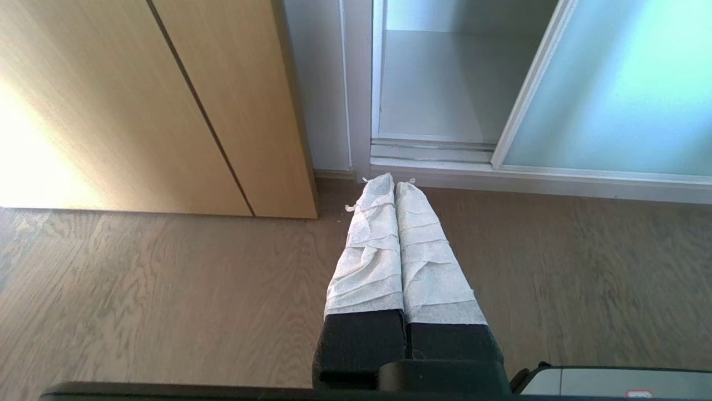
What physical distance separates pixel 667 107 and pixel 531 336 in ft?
1.691

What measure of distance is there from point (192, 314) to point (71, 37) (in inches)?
20.62

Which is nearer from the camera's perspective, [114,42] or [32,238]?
[114,42]

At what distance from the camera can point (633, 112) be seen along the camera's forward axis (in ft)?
2.310

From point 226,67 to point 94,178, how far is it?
463 mm

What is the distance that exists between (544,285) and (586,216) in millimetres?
233

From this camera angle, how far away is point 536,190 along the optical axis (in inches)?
35.27

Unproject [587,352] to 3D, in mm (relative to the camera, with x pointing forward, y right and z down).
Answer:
(703, 454, 289)

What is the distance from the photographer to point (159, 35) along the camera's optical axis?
1.540 feet

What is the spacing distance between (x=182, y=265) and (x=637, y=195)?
1.095 metres

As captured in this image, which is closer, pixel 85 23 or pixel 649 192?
pixel 85 23

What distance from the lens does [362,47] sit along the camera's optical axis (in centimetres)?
61.5

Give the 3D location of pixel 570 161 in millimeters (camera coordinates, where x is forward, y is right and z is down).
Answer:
(829, 496, -100)

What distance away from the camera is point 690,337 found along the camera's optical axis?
2.347 ft

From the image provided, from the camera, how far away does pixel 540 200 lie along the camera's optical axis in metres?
0.897

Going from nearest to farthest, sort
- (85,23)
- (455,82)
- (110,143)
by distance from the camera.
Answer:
(85,23) < (110,143) < (455,82)

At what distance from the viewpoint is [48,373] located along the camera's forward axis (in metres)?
0.685

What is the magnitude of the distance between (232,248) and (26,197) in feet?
1.665

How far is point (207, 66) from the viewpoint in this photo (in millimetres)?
508

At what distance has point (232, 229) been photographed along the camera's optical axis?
0.853 m

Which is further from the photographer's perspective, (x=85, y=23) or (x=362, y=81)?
(x=362, y=81)

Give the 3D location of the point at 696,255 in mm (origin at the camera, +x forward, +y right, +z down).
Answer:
(814, 774, 115)

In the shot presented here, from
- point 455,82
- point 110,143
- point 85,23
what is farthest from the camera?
point 455,82
